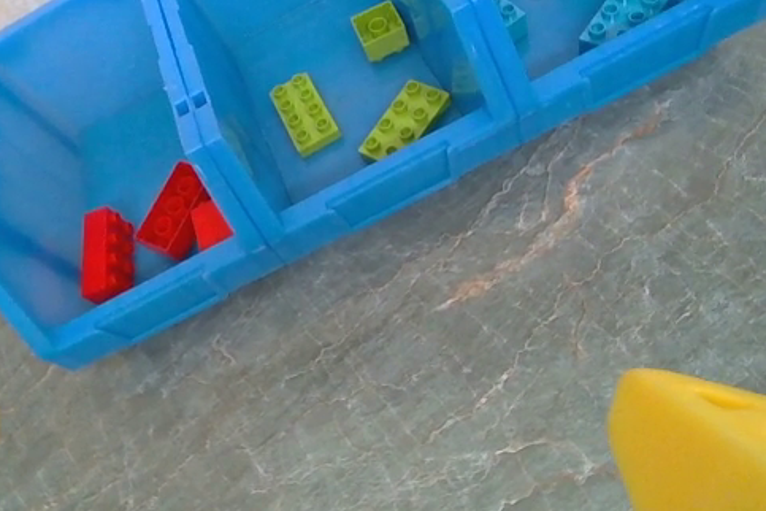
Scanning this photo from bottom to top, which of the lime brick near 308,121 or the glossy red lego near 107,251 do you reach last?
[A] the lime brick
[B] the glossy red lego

[A]

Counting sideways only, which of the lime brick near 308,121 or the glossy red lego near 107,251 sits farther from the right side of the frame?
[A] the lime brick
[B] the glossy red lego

[B]

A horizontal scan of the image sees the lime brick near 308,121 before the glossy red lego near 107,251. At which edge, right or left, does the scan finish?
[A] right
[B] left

[B]

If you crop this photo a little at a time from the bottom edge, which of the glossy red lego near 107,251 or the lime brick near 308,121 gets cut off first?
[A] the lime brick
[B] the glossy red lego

[B]

